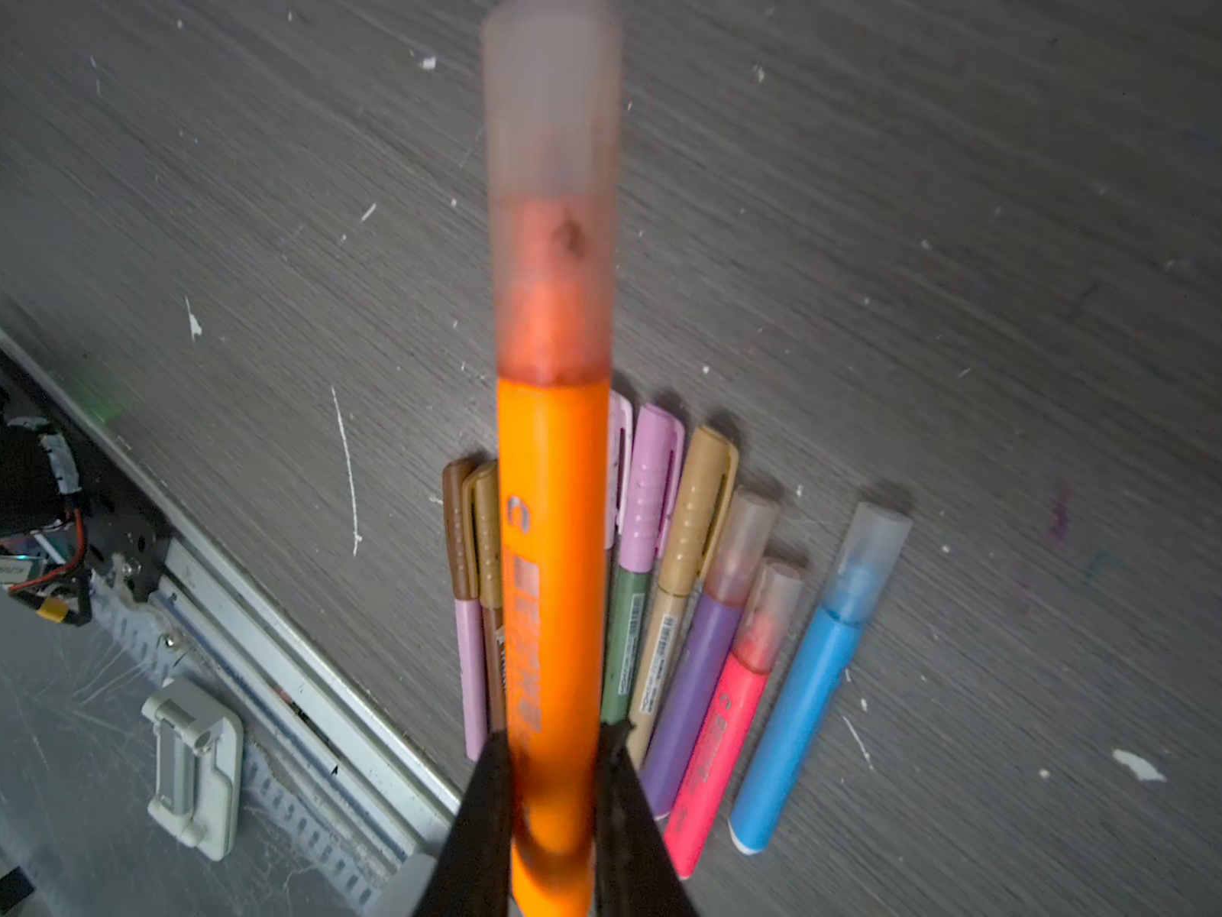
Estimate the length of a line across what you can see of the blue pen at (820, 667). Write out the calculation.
Actual size ≈ 13.1 cm
Edges: (743, 853), (887, 510)
Size in pixels = √((887 − 743)² + (853 − 510)²) = 372 px
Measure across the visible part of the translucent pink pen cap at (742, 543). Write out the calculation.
Actual size ≈ 3.8 cm
Edges: (721, 603), (759, 495)
Size in pixels = √((759 − 721)² + (603 − 495)²) = 114 px
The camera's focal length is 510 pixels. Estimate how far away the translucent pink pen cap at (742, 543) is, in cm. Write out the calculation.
Distance = focal length × actual size / size in pixels = 510 × 3.8 / 114 = 17.0 cm
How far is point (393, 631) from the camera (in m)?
0.26
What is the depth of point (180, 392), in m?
0.29
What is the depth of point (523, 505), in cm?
6.6
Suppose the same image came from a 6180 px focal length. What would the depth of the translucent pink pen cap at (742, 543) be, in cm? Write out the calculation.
Distance = focal length × actual size / size in pixels = 6180 × 3.8 / 114 = 206.0 cm
